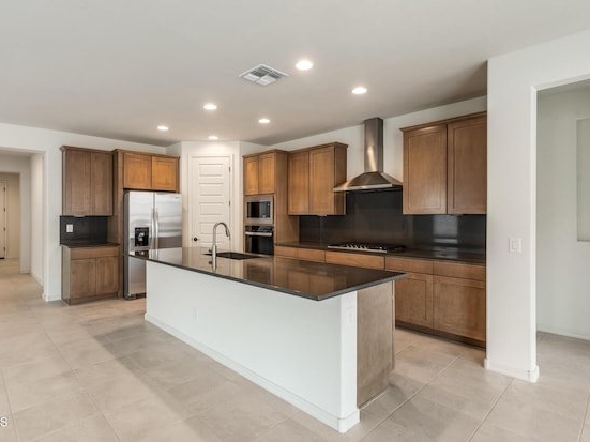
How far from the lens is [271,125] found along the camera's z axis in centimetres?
502

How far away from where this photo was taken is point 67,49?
259 cm

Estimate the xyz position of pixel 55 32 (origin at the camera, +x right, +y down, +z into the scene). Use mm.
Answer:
(-1709, -1340, 2345)

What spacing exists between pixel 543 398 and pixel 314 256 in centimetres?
286

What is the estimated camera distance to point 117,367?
9.49ft

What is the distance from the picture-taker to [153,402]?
2365 mm

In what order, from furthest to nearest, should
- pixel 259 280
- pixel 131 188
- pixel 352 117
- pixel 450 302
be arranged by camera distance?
pixel 131 188
pixel 352 117
pixel 450 302
pixel 259 280

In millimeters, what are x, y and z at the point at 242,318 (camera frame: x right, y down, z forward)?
(-439, 808, 2817)

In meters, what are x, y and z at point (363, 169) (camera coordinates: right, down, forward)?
(0.98, -0.74, 5.00)

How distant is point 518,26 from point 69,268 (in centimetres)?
583

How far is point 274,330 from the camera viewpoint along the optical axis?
255 cm

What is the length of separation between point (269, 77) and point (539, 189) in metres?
3.28

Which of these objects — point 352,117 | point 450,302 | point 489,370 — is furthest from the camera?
point 352,117

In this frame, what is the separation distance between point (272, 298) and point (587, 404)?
2.31m

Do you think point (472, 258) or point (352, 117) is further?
point (352, 117)

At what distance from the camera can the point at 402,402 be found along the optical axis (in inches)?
96.5

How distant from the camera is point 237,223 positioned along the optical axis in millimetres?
6002

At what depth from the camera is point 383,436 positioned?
2080 mm

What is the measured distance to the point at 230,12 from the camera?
219 centimetres

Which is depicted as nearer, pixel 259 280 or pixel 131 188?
pixel 259 280

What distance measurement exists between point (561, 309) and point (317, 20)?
395 cm

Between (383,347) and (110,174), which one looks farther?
(110,174)

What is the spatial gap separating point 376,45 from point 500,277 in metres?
2.15
